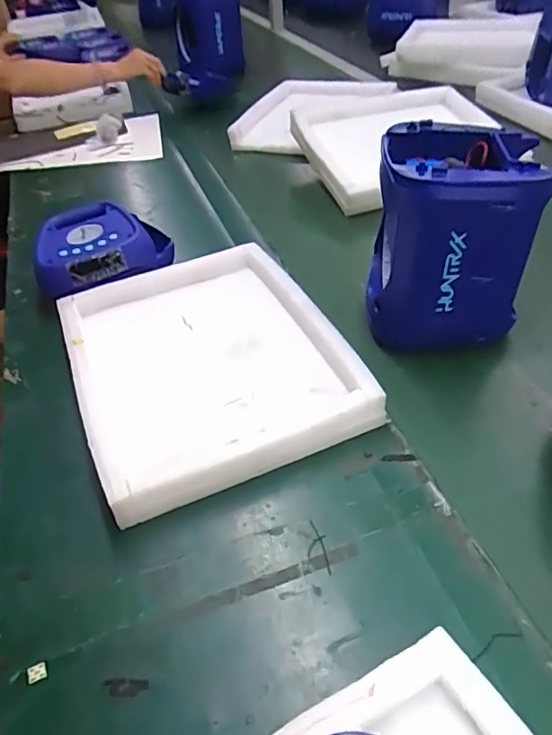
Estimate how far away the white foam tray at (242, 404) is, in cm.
63.4
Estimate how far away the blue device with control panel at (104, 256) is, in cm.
78.2
